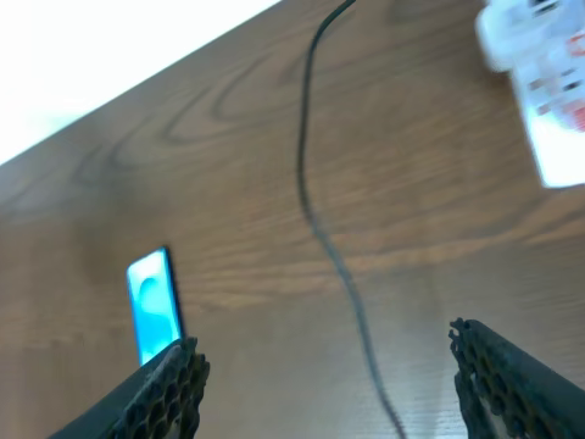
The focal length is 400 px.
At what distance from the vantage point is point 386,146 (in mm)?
383

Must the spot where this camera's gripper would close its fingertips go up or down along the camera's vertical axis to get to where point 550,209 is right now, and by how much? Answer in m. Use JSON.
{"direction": "up", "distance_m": 0.043}

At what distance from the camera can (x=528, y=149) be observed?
31.9 centimetres

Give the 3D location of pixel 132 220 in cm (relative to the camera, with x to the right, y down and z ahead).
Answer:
(-22.0, 0.1, 55.7)

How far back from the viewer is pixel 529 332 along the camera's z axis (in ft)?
0.986

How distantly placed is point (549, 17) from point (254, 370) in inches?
16.15

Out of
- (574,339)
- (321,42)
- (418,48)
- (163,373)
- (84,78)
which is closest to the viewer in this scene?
(163,373)

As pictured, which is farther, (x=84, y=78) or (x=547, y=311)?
(x=84, y=78)

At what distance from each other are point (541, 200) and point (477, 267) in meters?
0.075

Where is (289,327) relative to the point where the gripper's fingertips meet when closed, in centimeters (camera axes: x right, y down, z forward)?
(-0.7, 7.7, 31.4)

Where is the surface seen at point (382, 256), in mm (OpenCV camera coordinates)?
(85, 35, 370)

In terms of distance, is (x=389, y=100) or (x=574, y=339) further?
(x=389, y=100)

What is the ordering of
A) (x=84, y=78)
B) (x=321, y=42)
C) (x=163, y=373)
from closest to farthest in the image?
(x=163, y=373) → (x=321, y=42) → (x=84, y=78)

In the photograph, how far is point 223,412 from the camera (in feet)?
1.428

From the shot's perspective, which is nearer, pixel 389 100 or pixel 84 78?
pixel 389 100

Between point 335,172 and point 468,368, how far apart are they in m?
0.344

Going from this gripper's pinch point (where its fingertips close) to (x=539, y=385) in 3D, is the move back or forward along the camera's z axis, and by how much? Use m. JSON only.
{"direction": "back", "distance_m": 0.034}

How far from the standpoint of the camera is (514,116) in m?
0.328

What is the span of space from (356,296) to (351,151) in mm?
145

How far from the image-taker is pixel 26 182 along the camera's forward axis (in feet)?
2.335

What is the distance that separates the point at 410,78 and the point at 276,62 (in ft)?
0.550

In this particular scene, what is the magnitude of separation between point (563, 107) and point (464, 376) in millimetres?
301

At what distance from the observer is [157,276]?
50.3cm

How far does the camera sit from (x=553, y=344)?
291 millimetres

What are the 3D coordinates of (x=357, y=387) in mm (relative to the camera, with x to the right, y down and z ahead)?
(61, 156, 364)

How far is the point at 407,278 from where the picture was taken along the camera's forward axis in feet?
1.165

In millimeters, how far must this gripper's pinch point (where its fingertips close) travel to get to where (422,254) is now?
280
